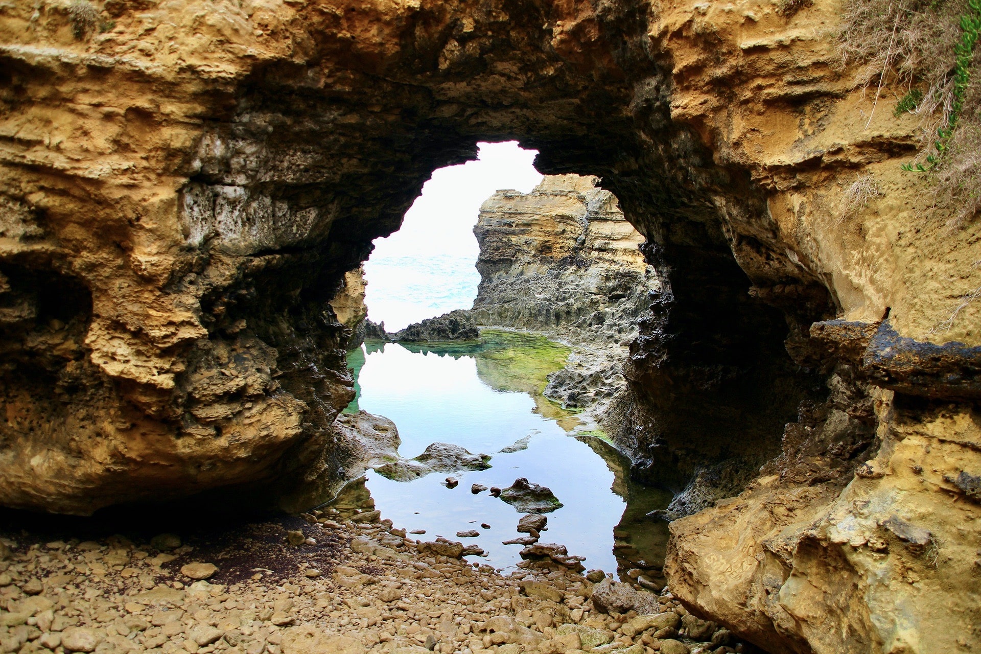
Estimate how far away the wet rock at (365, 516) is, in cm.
762.5
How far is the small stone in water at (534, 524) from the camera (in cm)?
761.7
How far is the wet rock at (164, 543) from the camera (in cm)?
557.0
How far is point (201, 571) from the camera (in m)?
5.24
